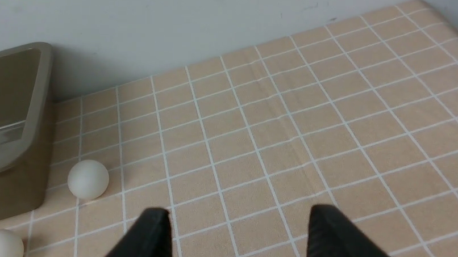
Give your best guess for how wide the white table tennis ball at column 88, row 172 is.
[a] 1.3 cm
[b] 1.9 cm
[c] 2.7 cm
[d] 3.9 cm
d
